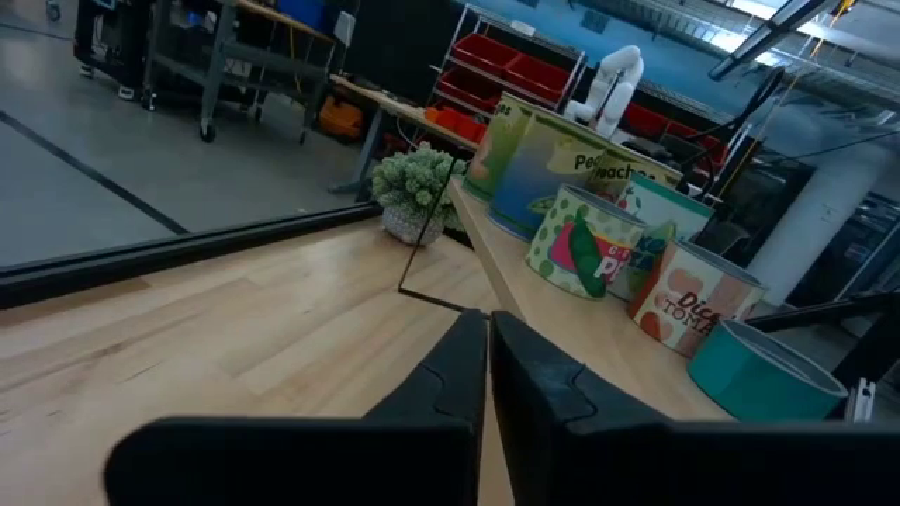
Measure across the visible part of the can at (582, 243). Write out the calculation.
Real span ≈ 6.1 cm
Opposite edges: (543, 223), (625, 266)
Span in the image = √((625 − 543)² + (266 − 223)²) = 93 px
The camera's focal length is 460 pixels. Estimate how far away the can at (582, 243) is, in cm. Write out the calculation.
Depth = focal length × real span / span in the image = 460 × 6.1 / 93 = 30.2 cm
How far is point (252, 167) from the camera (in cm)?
345.4
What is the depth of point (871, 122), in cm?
414.8
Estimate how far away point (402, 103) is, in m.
3.72
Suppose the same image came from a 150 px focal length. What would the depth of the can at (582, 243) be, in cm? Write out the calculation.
Depth = focal length × real span / span in the image = 150 × 6.1 / 93 = 9.8 cm
